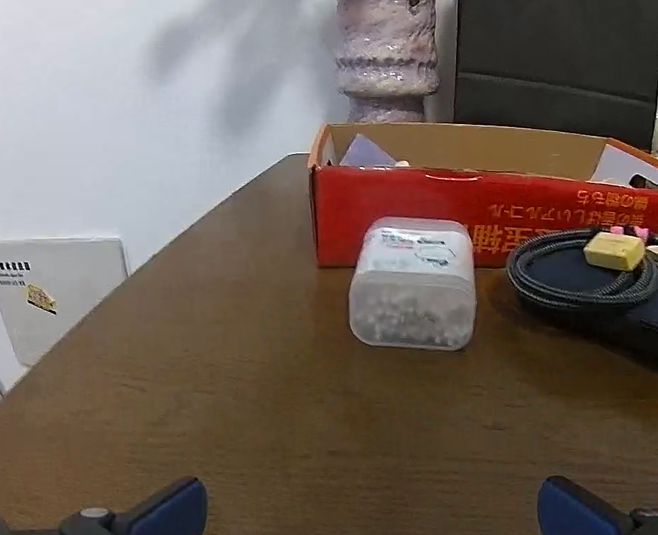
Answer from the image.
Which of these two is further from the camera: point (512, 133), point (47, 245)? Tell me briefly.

Checking point (512, 133) against point (47, 245), the farther from the camera turns out to be point (47, 245).

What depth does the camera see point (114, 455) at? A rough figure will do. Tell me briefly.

Along the camera's viewing axis, point (114, 455) is 20 centimetres out.

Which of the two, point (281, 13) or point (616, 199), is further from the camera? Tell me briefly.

Of point (281, 13) and point (616, 199), the more remote from the camera is point (281, 13).

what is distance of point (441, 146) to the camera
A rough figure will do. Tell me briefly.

The camera sees point (441, 146) at a depth of 55 centimetres.

